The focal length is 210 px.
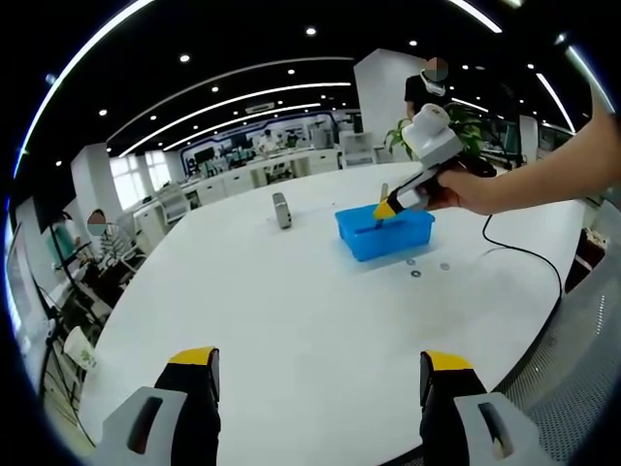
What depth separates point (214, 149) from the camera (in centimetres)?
446.6

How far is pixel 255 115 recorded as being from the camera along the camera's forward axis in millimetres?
4237

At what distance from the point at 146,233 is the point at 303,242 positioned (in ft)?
10.592

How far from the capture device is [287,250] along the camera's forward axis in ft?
1.349

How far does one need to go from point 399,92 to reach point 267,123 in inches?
140.62

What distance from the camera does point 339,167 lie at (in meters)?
2.686

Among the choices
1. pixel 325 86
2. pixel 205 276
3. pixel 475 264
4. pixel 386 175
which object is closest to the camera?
pixel 475 264

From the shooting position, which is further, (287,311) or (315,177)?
(315,177)

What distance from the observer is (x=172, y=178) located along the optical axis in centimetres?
459.5

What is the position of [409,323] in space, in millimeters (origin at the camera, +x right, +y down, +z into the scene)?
(106, 85, 220)

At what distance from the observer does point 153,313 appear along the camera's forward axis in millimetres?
290

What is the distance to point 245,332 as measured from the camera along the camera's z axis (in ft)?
0.806

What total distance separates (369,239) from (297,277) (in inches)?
5.16

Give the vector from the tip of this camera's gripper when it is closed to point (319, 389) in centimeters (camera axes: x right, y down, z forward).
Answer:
(-0.6, 7.7, 5.5)

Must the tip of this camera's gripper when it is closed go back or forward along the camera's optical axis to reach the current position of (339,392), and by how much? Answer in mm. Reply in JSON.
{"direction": "forward", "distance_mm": 50}

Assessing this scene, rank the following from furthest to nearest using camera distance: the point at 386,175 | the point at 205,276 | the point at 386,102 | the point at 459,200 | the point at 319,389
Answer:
1. the point at 386,102
2. the point at 386,175
3. the point at 205,276
4. the point at 459,200
5. the point at 319,389

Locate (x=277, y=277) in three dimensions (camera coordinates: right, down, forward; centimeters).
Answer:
(-7.6, 4.1, 34.1)

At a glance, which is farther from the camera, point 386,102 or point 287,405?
point 386,102

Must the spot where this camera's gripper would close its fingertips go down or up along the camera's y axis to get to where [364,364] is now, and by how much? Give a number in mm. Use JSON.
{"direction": "down", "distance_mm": 58}

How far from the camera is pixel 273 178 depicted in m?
4.301

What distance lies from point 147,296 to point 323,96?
5658mm

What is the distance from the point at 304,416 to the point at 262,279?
238 mm

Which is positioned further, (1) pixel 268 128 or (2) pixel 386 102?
(1) pixel 268 128

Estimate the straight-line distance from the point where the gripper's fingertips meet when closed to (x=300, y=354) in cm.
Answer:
11.3

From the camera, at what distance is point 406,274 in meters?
0.296

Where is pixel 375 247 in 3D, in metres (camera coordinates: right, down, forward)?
(0.087, -0.009, 0.330)

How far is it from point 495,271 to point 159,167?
677.9cm
